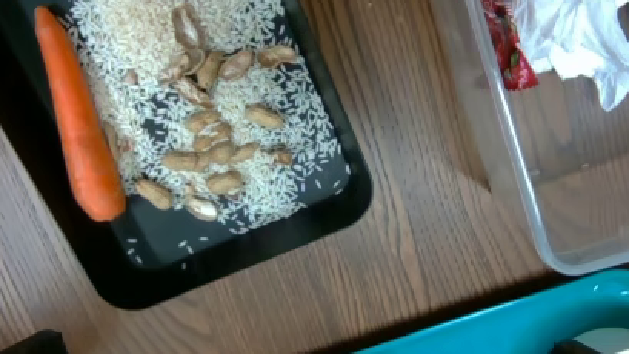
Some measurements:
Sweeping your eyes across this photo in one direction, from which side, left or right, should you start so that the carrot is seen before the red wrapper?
left
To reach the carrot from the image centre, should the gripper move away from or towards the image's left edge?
towards
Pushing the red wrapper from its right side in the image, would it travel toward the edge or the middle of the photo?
the middle
